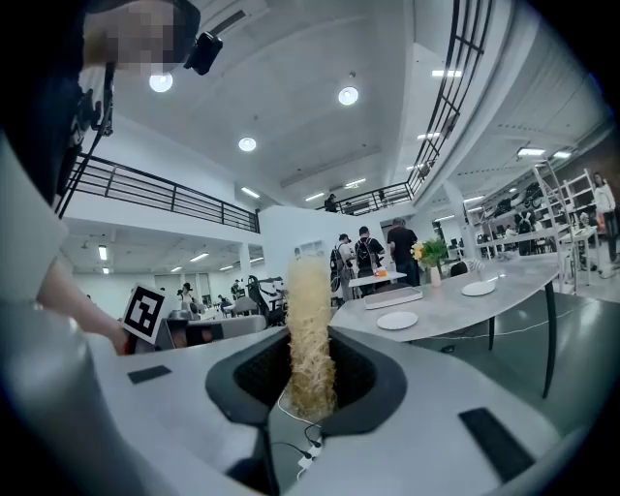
**Camera distance of the point at (317, 181)?
Options: 6.31 m | 3.77 m**
6.31 m

**Please tell me the depth of the point at (350, 188) as seen from the camera.
Options: 6.16 m | 10.77 m**
6.16 m

**How far from the camera would you say the point at (310, 303) is?
Options: 0.20 m | 0.04 m | 0.09 m | 0.02 m**
0.09 m

**The point at (240, 202) — depth?
Options: 17.20 m | 9.00 m | 4.71 m**
4.71 m

**What's the depth of the point at (308, 156) in this frame?
Options: 4.96 m | 10.24 m**
4.96 m

**Is the point at (261, 222) less than 10 m from the camera?
Options: No | Yes**
Yes

**Estimate the distance between the camera and the point at (285, 222).
Options: 4.53 m | 8.78 m | 32.92 m | 17.00 m**
4.53 m

